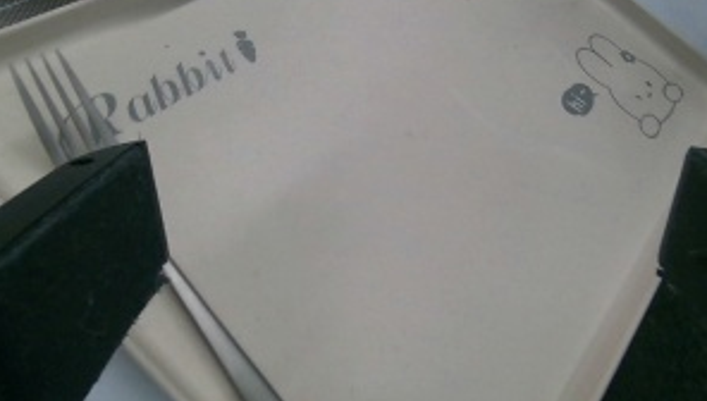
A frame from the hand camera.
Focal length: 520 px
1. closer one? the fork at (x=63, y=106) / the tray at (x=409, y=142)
the fork
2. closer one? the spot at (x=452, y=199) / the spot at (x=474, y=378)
the spot at (x=474, y=378)
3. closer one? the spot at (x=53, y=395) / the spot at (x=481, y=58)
the spot at (x=53, y=395)
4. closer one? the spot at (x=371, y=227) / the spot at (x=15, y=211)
the spot at (x=15, y=211)
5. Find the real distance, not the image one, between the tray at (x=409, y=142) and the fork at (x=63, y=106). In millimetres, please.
~148 millimetres
